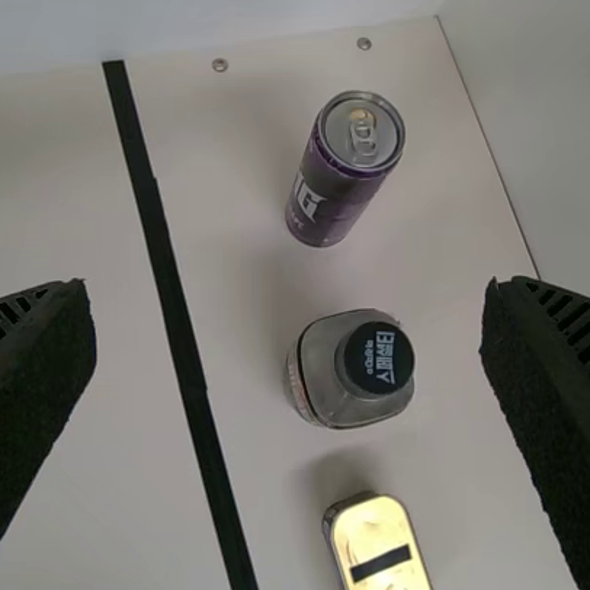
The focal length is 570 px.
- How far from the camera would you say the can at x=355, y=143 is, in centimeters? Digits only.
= 34.0
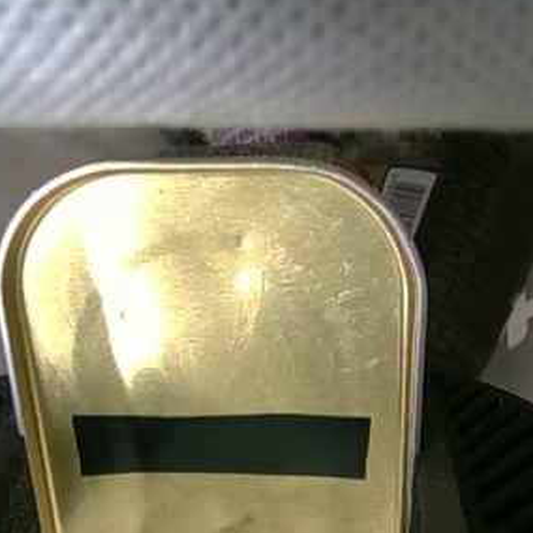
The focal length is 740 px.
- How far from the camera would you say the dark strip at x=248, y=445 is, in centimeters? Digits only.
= 10.0
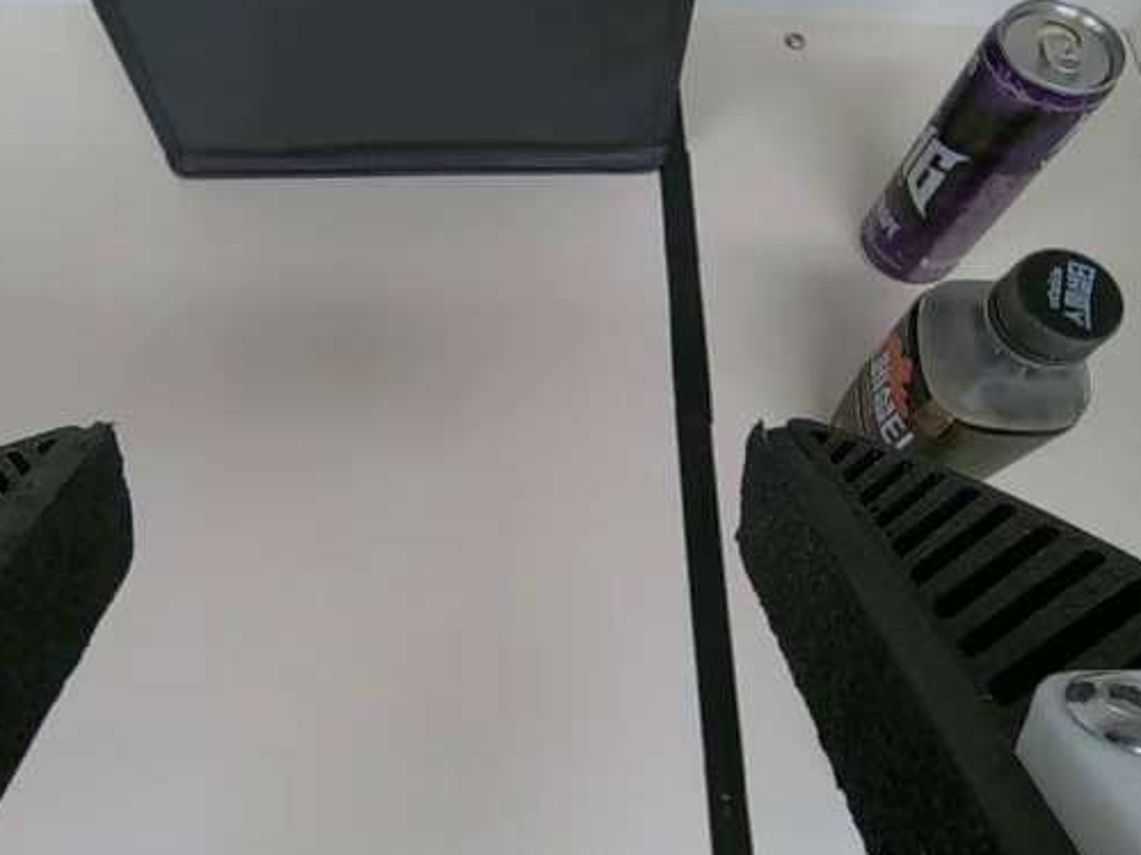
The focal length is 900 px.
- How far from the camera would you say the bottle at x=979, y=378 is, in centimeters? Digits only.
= 33.9
